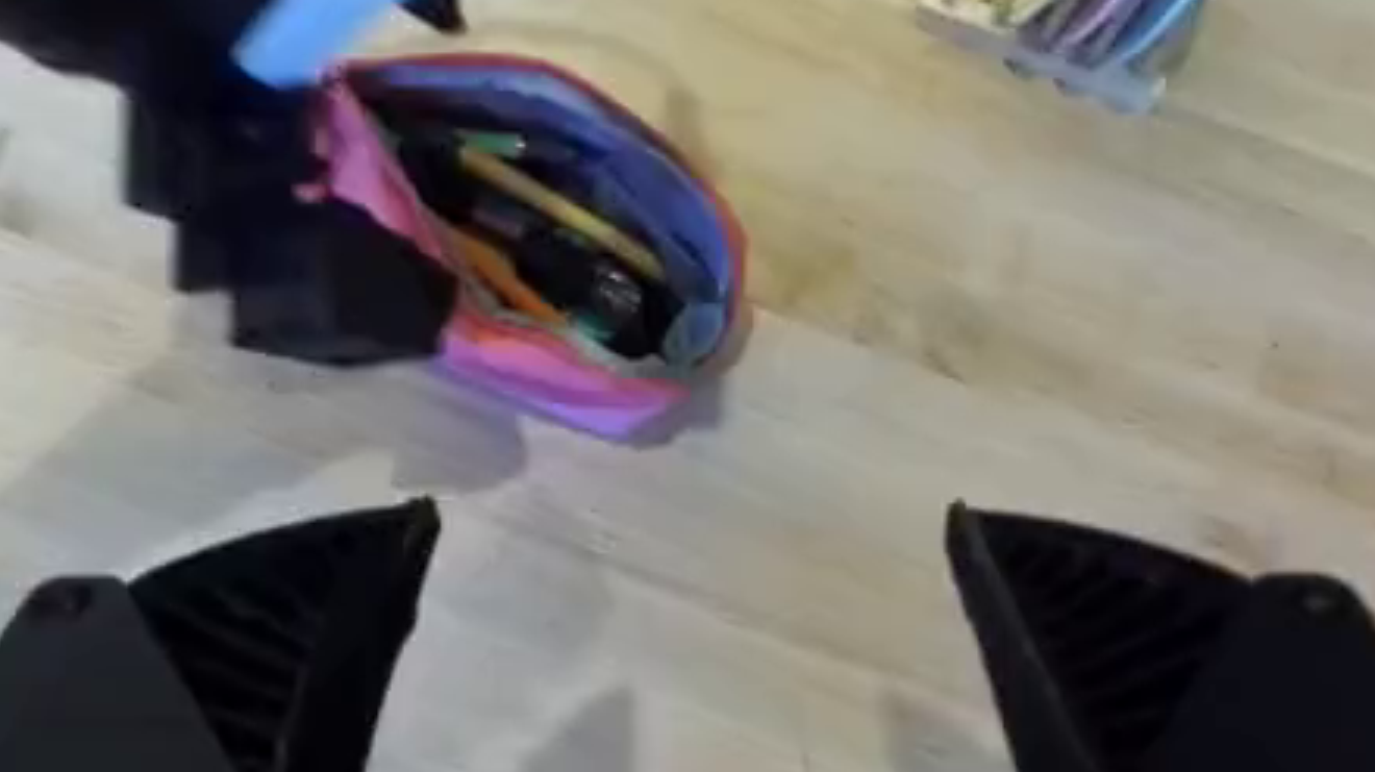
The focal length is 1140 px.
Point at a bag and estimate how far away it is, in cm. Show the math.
Location: (529, 351)
Endpoints: (431, 57), (667, 411)
Apparent size = √((667 − 431)² + (411 − 57)²) = 425 px
Physical size ≈ 16.5 cm
Distance = focal length × physical size ÷ apparent size = 1140 × 16.5 ÷ 425 = 44.3 cm
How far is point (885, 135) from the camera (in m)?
0.553
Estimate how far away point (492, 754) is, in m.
0.453
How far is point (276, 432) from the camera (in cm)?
48.8
